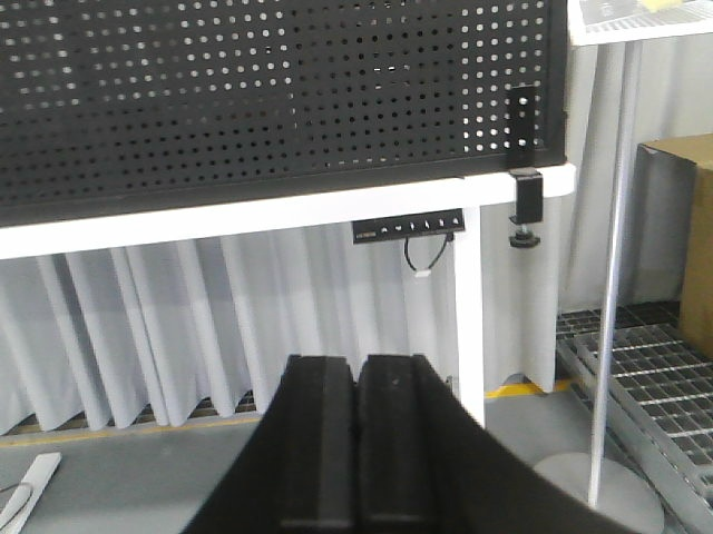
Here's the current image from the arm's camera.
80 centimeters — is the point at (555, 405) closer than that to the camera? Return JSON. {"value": false}
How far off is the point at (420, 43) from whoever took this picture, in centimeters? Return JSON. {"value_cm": 58.7}
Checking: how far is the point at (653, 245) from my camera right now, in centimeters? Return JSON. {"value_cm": 161.8}
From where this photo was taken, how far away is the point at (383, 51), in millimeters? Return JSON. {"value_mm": 587}
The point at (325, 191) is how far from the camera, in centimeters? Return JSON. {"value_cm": 64.0}
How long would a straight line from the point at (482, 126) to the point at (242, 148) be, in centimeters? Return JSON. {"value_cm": 27.3}
